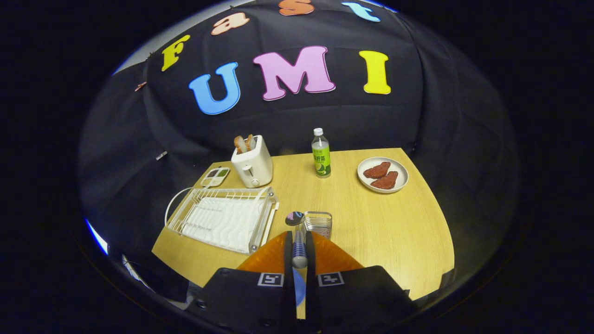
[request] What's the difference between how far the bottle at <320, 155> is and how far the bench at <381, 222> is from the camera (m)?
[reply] 0.147 m
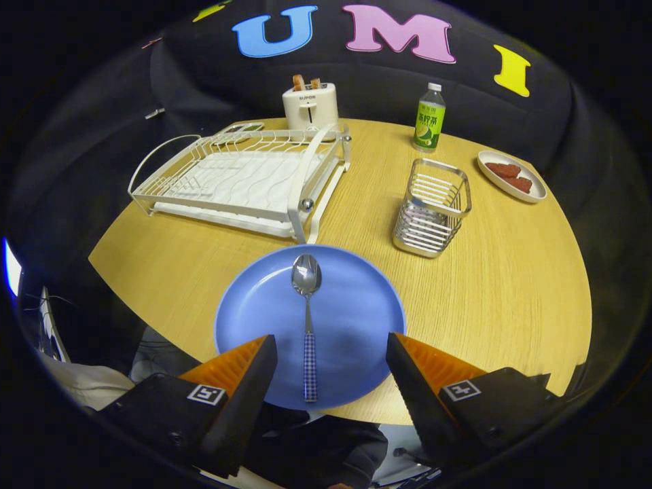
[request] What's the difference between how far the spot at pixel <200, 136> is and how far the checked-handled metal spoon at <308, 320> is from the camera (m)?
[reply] 0.604 m
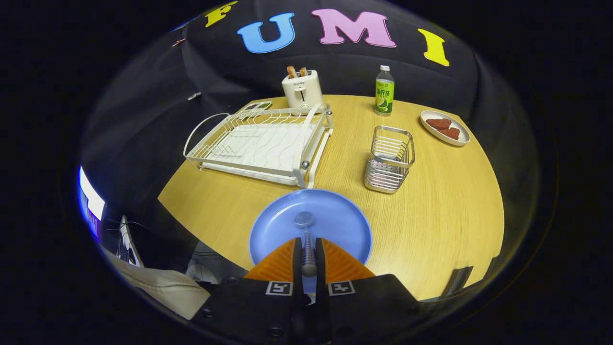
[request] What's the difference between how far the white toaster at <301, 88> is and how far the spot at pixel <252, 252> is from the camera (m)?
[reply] 0.191 m
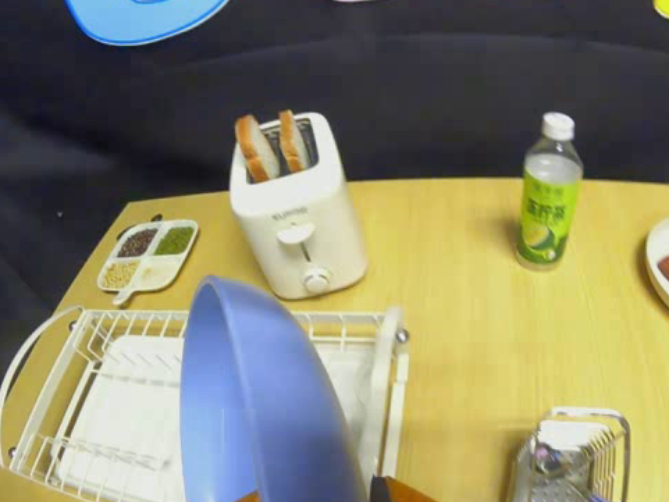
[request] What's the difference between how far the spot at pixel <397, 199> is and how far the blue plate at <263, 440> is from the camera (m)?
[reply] 0.571 m
